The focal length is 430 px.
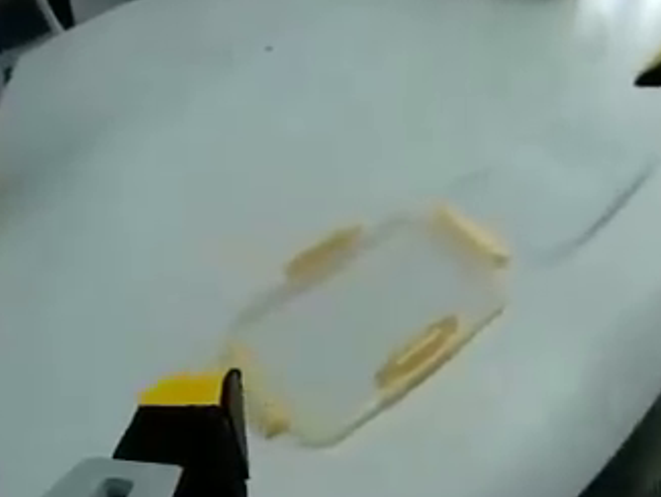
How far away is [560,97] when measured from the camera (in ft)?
1.326

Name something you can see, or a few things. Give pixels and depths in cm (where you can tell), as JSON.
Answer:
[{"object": "white table", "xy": [308, 69], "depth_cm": 50.1}, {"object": "clear plastic container", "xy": [368, 328]}]

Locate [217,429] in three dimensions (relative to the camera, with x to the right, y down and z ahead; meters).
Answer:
(-0.027, 0.039, 0.086)

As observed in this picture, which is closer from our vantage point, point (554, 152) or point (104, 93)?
point (554, 152)

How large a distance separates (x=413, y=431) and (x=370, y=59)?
0.434 m

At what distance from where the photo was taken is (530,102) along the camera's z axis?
407mm

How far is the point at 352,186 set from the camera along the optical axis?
361 millimetres

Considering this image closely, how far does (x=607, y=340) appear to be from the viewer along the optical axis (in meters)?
0.236

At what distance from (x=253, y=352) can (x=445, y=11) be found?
581 mm

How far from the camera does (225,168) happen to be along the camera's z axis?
400mm

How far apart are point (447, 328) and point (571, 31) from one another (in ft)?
1.799

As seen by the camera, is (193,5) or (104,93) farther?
(193,5)

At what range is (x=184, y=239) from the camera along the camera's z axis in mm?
350

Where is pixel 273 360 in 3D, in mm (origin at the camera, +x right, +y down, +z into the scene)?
(-40, 73, 274)

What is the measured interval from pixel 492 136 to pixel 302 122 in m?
0.193

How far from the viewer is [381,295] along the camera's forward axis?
291 mm

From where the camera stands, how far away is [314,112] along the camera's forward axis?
0.438 metres

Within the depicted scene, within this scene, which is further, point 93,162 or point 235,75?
point 235,75
